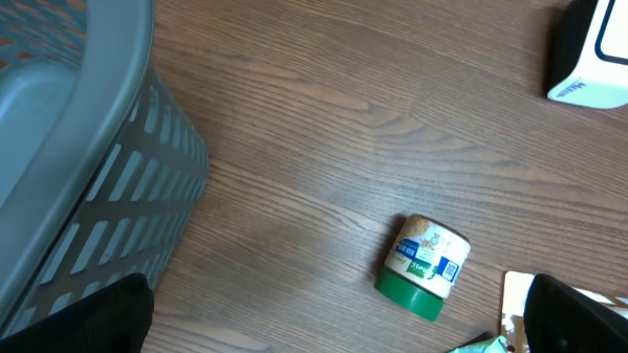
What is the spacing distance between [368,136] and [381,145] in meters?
0.017

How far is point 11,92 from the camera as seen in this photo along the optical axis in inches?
13.42

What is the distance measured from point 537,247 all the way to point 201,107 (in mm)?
408

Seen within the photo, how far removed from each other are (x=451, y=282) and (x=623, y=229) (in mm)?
243

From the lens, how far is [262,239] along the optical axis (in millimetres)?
368

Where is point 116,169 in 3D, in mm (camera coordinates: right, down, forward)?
(-88, -3, 154)

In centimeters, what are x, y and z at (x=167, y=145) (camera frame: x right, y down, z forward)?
(-8.6, -1.8, 20.2)

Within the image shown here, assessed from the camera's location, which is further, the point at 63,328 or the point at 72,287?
the point at 72,287

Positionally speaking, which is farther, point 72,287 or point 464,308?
point 464,308

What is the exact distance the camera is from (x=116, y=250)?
19.0 cm

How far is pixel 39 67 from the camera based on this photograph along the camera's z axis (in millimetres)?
344

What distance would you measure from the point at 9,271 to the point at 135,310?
41mm

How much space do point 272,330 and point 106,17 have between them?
0.332 m

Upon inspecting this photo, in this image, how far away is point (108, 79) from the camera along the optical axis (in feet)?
0.326

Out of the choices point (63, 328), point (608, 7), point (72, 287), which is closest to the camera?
point (63, 328)

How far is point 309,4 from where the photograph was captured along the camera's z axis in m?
0.400

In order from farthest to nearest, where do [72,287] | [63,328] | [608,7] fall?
[608,7] > [72,287] > [63,328]

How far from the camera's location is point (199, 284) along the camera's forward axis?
362 millimetres

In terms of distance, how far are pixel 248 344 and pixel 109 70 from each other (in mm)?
329

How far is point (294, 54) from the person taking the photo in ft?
1.287

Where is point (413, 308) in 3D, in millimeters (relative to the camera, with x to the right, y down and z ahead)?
(90, 119, 304)

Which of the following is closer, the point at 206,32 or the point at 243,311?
the point at 243,311

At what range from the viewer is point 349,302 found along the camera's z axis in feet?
1.191
